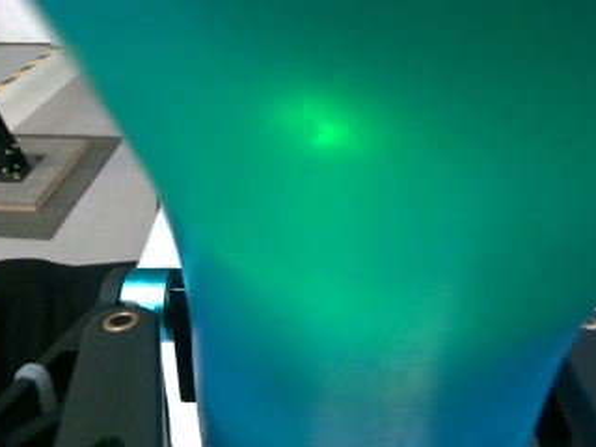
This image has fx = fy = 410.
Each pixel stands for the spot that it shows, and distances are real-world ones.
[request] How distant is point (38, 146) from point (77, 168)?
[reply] 23.3cm
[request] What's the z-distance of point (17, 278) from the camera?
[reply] 33.3cm
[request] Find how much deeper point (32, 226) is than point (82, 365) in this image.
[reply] 115.6cm
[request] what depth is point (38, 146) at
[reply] 153.5cm
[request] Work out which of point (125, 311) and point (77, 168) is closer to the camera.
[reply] point (125, 311)
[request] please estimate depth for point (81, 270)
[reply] 37.1cm
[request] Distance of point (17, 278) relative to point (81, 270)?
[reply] 5.2cm
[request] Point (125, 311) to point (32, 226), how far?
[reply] 139.1cm
